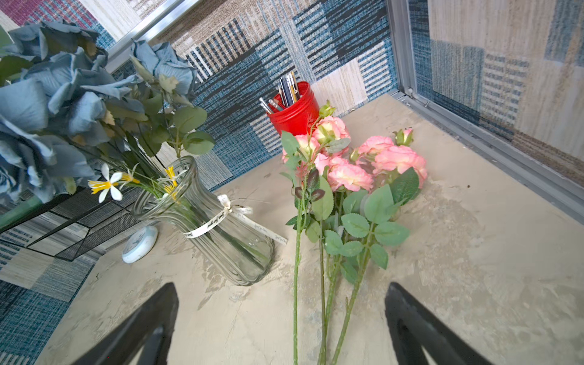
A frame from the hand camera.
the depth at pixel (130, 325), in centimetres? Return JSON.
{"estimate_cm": 7.0}
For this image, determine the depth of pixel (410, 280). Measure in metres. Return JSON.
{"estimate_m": 0.259}
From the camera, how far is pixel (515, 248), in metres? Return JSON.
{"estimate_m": 0.231}
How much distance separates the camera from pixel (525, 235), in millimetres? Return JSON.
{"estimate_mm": 233}
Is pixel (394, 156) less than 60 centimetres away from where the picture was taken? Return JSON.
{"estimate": true}
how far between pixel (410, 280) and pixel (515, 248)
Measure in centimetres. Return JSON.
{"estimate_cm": 11.5}
